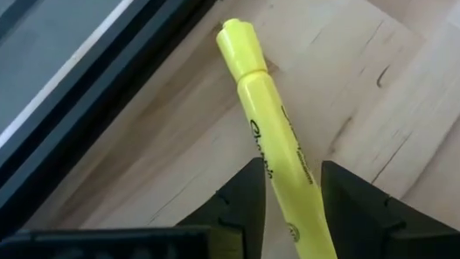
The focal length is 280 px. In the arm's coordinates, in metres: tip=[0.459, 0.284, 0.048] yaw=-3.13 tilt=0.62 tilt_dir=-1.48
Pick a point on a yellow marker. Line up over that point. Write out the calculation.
Yellow marker: at (268, 150)
Where the gripper would land: (296, 173)
Error right in the image: about -0.012 m
Error up in the image: about 0.009 m
Image right, in the arm's axes = (cos(yaw), sin(yaw)) = (cos(-3.13), sin(-3.13)) = (-1.000, -0.012)
Image up, in the arm's axes = (-sin(yaw), cos(yaw)) = (0.012, -1.000)
Move = error right * image right + error up * image up = -0.012 * (-1.000, -0.012) + 0.009 * (0.012, -1.000) = (0.012, -0.009) m
Target = tip + move = (0.459, 0.284) + (0.012, -0.009) = (0.471, 0.275) m
Distance to move = sqrt(0.012^2 + (-0.009)^2) = 0.015 m
Lined up before the move (within 0.02 m)? 0.015 < 0.02, so yes
